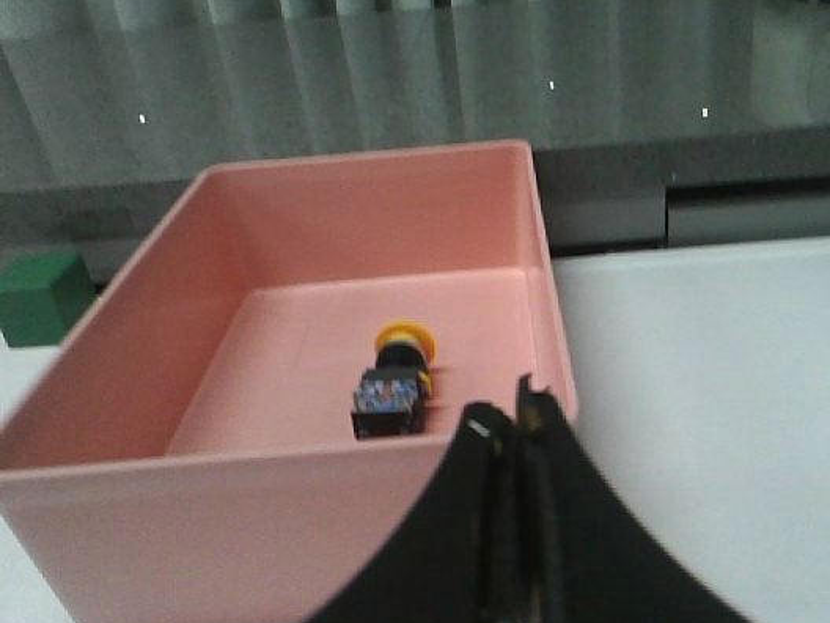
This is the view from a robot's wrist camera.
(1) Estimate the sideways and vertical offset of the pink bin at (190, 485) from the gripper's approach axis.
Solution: left 124 millimetres, down 123 millimetres
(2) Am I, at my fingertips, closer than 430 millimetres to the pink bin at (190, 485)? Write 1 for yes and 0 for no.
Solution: 1
